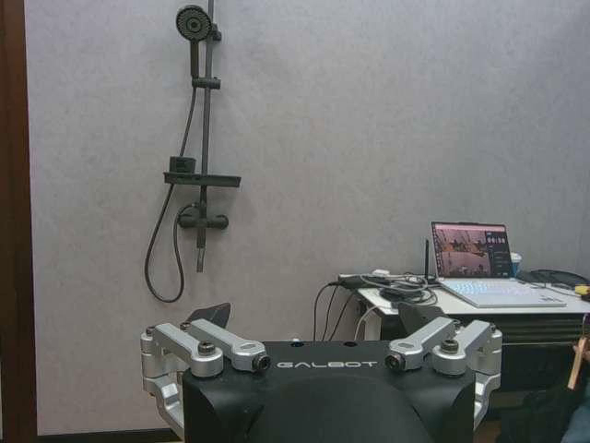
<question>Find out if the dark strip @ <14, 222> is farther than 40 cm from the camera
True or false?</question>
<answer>True</answer>
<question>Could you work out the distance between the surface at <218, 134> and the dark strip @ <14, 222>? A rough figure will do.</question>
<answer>Roughly 92 cm</answer>
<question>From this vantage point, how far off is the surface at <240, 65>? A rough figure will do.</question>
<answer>Roughly 144 cm</answer>
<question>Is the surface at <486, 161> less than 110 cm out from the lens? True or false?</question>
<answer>False</answer>
